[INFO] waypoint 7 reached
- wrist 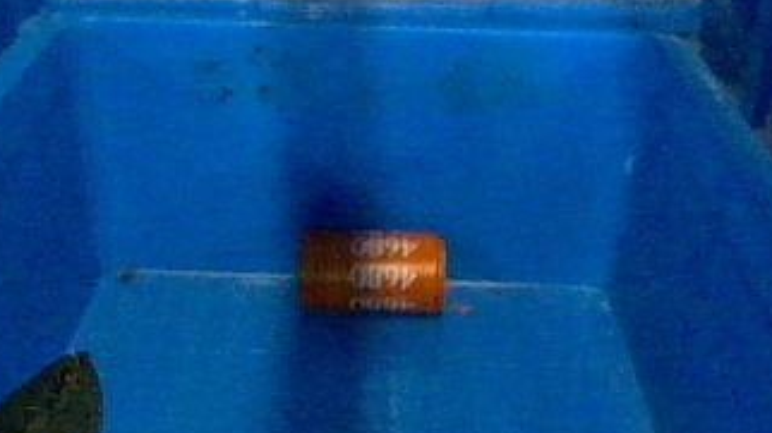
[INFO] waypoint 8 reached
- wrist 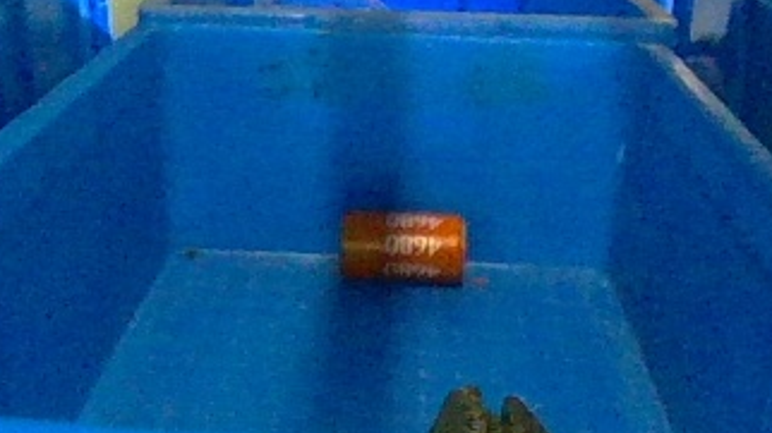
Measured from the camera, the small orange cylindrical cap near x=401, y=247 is 23.5 in away.
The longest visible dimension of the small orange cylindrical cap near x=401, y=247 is 3.1 in.
